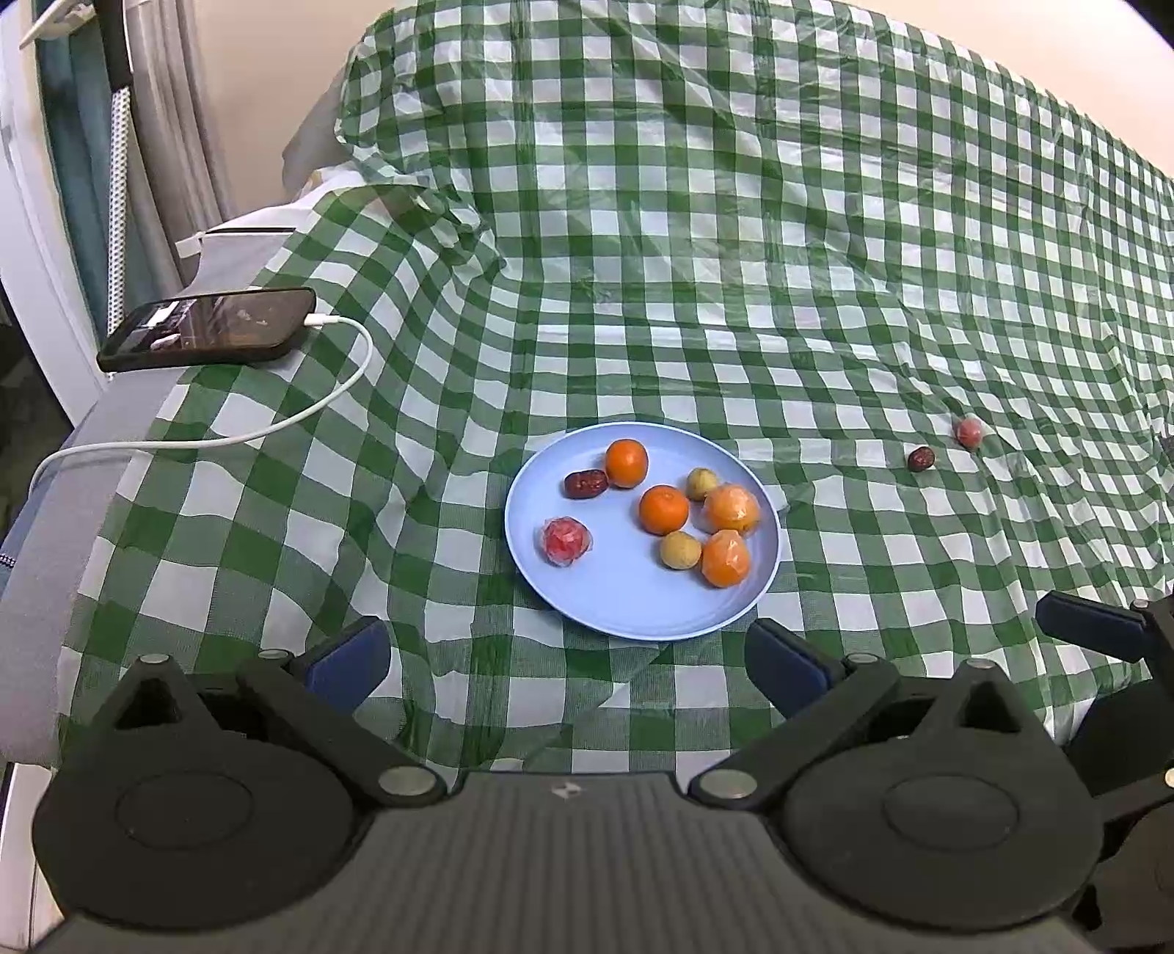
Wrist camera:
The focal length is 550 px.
Question: After rotating the image 180 degrees, is the dark date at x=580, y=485 on the right or left of the black phone?
Answer: Left.

Question: Compared with panning right, does panning the camera left carry more or less chance of the black phone blocking the middle of the view?
Answer: More.

Question: Pulling the green-checked cloth at x=805, y=236 to centre it in the picture: is the trailing edge its left or right side?
Answer: Right.

